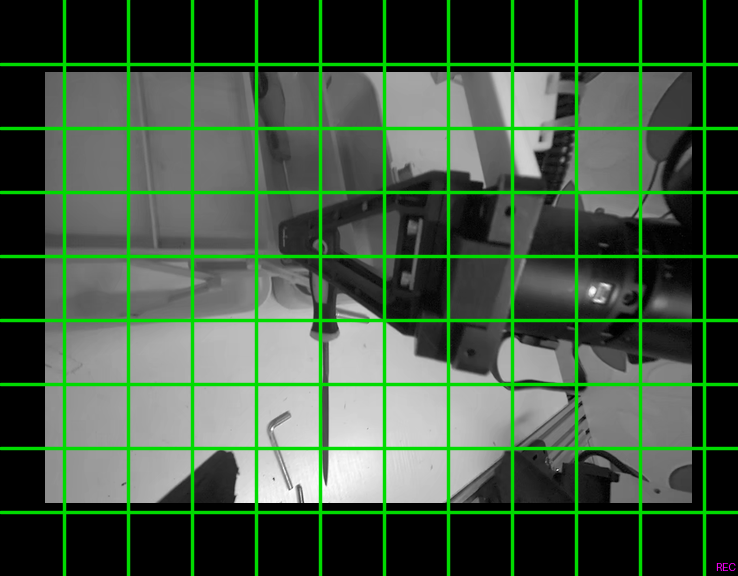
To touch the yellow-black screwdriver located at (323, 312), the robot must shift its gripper 2.4 cm left, 1.7 cm up and 8.0 cm forward.
